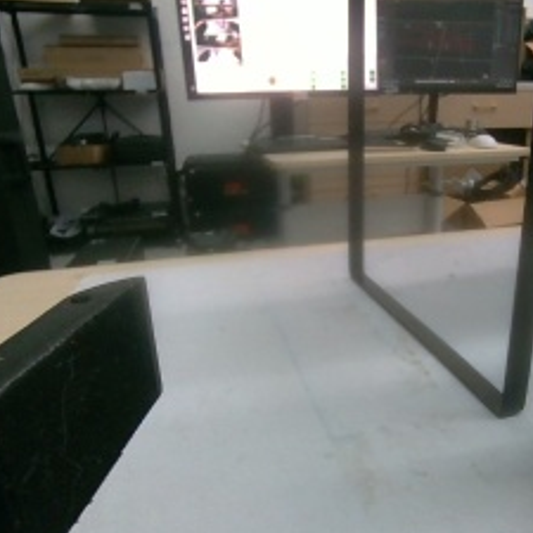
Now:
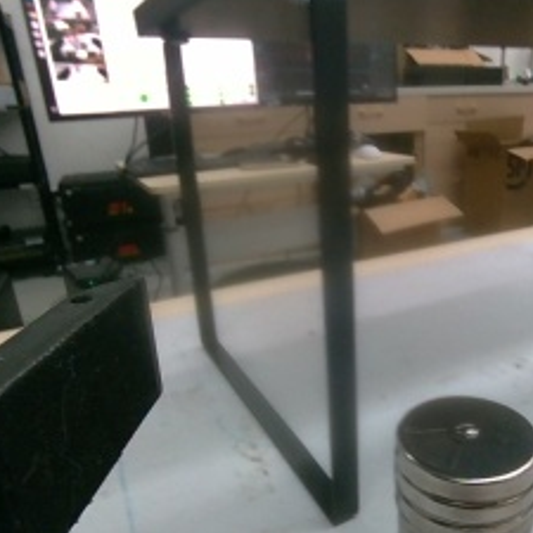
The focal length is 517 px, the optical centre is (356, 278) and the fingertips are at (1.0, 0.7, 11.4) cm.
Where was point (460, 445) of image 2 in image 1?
out of view
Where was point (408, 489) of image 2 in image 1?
out of view
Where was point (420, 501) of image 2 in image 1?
out of view
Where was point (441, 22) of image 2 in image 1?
out of view
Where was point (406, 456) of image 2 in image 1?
out of view
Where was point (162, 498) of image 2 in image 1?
[334, 381]
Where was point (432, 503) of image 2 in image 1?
out of view
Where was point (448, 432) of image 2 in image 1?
out of view
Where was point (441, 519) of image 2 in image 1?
out of view
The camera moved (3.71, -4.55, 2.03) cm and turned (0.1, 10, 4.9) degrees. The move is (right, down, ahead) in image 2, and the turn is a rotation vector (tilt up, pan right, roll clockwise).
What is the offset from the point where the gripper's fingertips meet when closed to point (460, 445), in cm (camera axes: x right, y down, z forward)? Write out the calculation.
Match in image 1: out of view, so can't triangulate
Estimated depth ≈ 14.1 cm
Right of the camera = (x − centre x) × depth ÷ focal length = (460 − 356) × 14.1 ÷ 517 = 2.8 cm
Down from the camera = (y − centre y) × depth ÷ focal length = (445 − 278) × 14.1 ÷ 517 = 4.6 cm
From the fingertips = (right, down, depth) − fingertips = (2.8, 4.6, 14.1) − (1.0, 0.7, 11.4) = (1.8, 3.9, 2.7) cm
Would the fingertips close on that exact spot? no
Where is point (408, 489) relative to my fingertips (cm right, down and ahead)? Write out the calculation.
Match in image 1: out of view, so can't triangulate
Estimated depth ≈ 13.8 cm
Right of the camera = (x − centre x) × depth ÷ focal length = (408 − 356) × 13.8 ÷ 517 = 1.4 cm
Down from the camera = (y − centre y) × depth ÷ focal length = (489 − 278) × 13.8 ÷ 517 = 5.6 cm
From the fingertips = (right, down, depth) − fingertips = (1.4, 5.6, 13.8) − (1.0, 0.7, 11.4) = (0.4, 4.9, 2.4) cm
Would the fingertips close on that exact spot? no
